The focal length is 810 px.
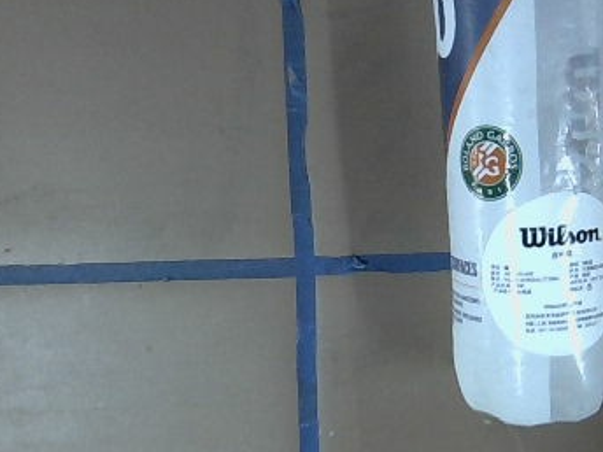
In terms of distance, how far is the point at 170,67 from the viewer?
394 mm

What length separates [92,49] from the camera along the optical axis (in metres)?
0.40

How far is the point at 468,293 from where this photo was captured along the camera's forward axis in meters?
0.35

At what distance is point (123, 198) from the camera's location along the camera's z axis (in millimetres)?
405

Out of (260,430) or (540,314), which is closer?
(540,314)

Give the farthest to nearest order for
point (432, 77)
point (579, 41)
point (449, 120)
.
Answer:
point (432, 77), point (449, 120), point (579, 41)

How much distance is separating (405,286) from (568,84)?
13.4cm

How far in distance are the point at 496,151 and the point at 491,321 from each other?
7.2cm

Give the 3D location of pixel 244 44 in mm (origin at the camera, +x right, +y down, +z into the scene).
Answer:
(-26, -85, 391)

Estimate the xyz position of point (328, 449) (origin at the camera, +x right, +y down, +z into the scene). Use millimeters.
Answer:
(14, 118, 421)

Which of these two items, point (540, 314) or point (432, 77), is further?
point (432, 77)

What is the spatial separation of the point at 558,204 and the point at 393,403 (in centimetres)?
14.8

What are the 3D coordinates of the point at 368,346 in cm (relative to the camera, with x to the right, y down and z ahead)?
(3.5, 6.2, 41.2)

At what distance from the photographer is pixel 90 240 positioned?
40.9 centimetres

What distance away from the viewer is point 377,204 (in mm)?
400

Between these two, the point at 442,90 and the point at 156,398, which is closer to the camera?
the point at 442,90

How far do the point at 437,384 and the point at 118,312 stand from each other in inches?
6.58

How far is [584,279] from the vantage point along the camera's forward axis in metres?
0.33

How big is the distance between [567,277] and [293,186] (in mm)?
140

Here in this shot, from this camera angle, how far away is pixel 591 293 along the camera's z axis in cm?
33.2

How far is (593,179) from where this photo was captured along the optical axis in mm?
327

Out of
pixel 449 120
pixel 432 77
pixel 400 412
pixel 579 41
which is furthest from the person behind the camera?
pixel 400 412

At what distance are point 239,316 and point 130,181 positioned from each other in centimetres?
8.5
